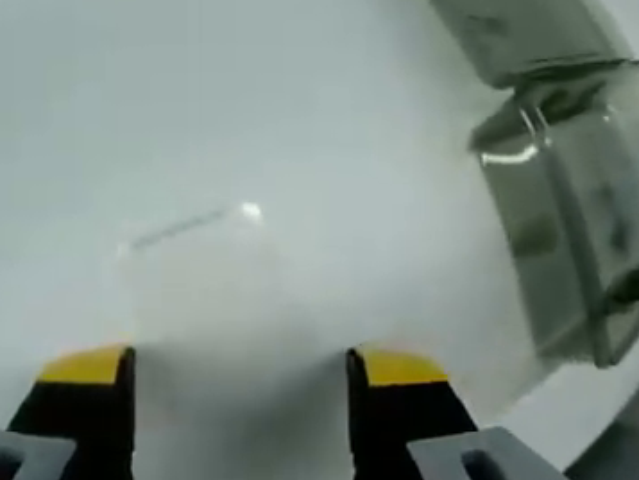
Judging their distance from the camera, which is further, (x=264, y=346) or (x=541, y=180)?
(x=541, y=180)

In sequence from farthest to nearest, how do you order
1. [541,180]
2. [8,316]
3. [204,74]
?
1. [541,180]
2. [204,74]
3. [8,316]

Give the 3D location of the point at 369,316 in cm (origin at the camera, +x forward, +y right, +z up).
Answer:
(14.3, 2.0, -2.9)

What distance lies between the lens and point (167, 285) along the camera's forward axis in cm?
12.8

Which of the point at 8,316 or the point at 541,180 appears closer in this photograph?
the point at 8,316

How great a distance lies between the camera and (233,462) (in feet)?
0.403

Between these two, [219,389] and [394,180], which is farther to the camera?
[394,180]

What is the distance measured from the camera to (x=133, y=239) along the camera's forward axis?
0.418 feet

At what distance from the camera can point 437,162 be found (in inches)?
6.32

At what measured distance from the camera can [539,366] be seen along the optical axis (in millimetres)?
157

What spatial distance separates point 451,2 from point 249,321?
159 millimetres

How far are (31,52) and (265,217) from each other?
0.141 meters

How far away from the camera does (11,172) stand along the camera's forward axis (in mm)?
118

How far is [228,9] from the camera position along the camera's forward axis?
0.500ft

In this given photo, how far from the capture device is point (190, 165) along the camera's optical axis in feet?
0.448

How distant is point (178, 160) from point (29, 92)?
8.3cm

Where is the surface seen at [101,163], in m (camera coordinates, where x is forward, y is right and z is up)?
(0.129, -0.084, 0.029)

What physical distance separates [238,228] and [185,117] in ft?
0.165

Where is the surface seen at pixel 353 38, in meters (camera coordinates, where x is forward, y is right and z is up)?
(0.164, 0.020, 0.094)

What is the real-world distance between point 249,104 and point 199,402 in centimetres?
11.7

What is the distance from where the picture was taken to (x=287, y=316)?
136 millimetres

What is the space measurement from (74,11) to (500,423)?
0.287 m

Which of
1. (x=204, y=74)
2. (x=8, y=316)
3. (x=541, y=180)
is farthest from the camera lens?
(x=541, y=180)
